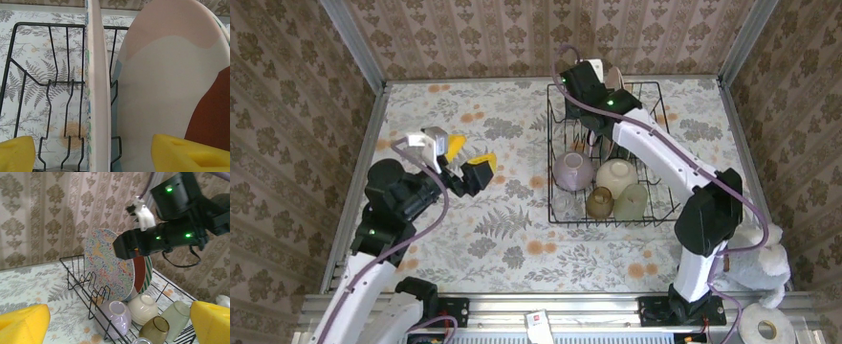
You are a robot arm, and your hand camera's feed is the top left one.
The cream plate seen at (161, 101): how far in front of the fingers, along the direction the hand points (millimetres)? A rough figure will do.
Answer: It's 77 mm.
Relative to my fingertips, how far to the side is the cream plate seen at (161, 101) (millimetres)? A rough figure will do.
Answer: 66 mm to the right to line up with the cream plate seen at (161, 101).
